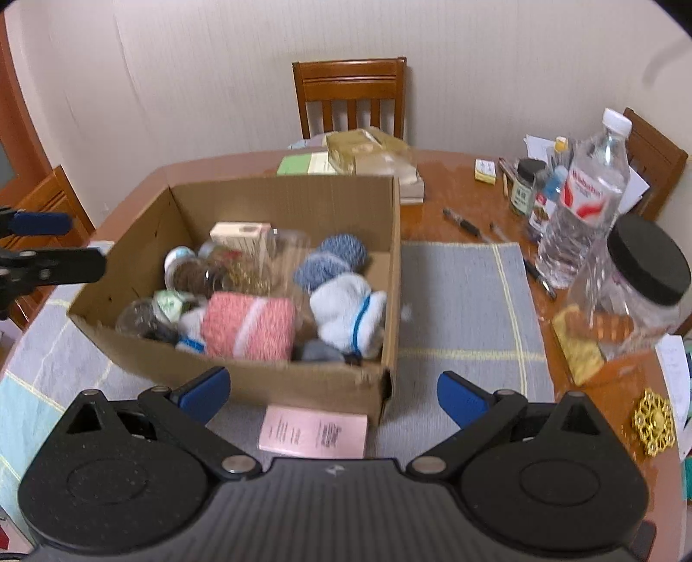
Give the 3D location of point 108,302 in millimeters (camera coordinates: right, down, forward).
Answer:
(-245, 6, 283)

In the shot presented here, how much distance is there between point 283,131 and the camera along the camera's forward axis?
114.8 centimetres

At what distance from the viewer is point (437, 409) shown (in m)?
0.26

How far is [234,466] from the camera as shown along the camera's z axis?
5.4 centimetres

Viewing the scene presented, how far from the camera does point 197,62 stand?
92.6 centimetres

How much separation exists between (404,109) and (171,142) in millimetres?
1026

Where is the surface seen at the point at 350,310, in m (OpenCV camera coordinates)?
(0.012, 0.012, 0.282)

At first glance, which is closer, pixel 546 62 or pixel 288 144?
pixel 546 62

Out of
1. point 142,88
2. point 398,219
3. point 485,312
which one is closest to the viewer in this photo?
point 398,219

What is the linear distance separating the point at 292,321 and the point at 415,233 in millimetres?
246

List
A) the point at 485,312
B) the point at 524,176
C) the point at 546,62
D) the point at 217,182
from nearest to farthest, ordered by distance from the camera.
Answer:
1. the point at 485,312
2. the point at 217,182
3. the point at 524,176
4. the point at 546,62

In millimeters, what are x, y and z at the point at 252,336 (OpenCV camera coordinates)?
(-64, 29, 237)

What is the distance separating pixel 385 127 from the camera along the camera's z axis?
1036 millimetres

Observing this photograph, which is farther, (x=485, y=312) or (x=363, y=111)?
(x=363, y=111)

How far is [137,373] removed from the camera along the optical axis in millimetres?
278

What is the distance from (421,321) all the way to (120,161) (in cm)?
174.4

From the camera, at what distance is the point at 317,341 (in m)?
0.27

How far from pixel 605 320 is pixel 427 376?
17.9 centimetres

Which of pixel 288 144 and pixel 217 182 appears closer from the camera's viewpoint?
pixel 217 182

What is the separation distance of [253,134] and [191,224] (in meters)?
0.96

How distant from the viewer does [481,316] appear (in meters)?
0.32

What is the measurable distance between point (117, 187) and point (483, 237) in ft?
6.15

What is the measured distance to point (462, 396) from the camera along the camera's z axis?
0.354 feet
